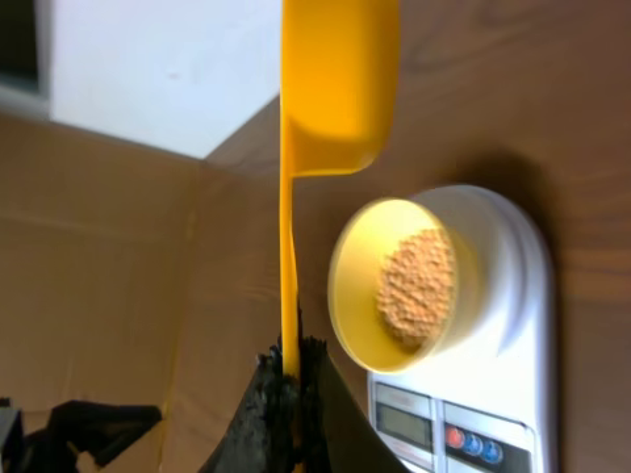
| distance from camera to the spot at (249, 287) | 69.1 centimeters |
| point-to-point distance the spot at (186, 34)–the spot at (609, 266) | 57.1 centimeters |
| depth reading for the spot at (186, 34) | 58.9 centimeters |
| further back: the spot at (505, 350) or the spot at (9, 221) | the spot at (9, 221) |
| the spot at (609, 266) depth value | 26.3 centimeters |
